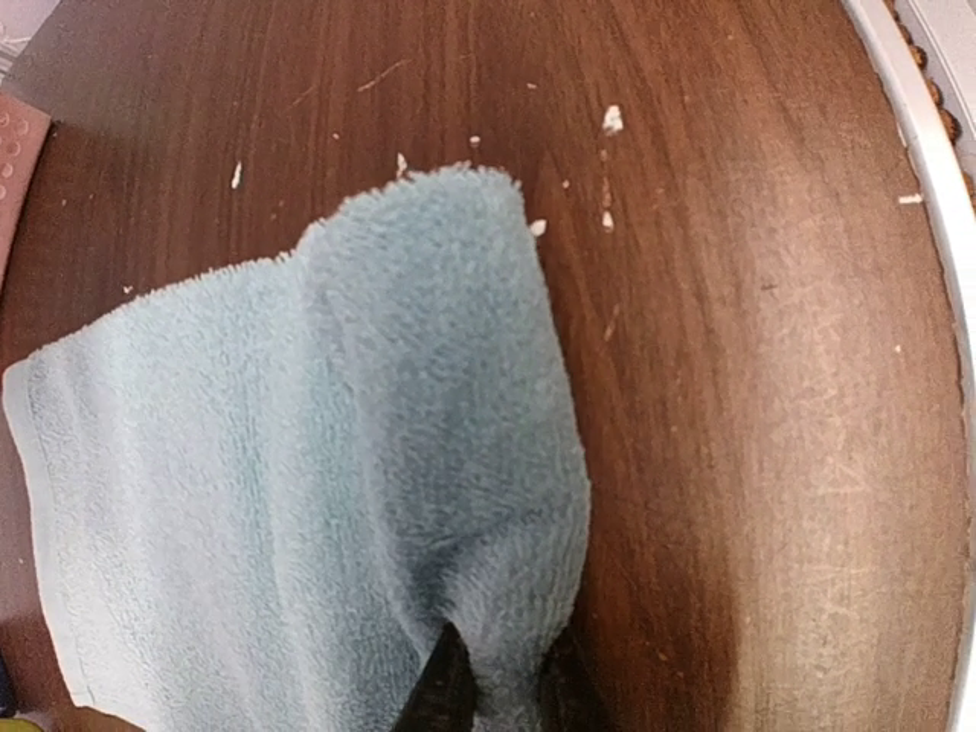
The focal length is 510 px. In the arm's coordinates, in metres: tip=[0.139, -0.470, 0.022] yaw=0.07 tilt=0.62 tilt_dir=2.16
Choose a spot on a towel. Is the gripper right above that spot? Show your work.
Towel: at (302, 458)
Where the gripper would land: (506, 647)
Gap right in the image: about -0.049 m
Gap up in the image: about 0.036 m
Image right, in the arm's axes = (cos(yaw), sin(yaw)) = (cos(0.07), sin(0.07)) = (0.998, 0.070)
Image up, in the arm's axes = (-sin(yaw), cos(yaw)) = (-0.070, 0.998)
Move = gap right * image right + gap up * image up = -0.049 * (0.998, 0.070) + 0.036 * (-0.070, 0.998) = (-0.051, 0.032) m
Target = tip + move = (0.139, -0.470) + (-0.051, 0.032) = (0.088, -0.438) m
Distance to move = sqrt((-0.051)^2 + 0.032^2) = 0.060 m
Lined up (within 0.02 m)? 0.060 >= 0.02, so no
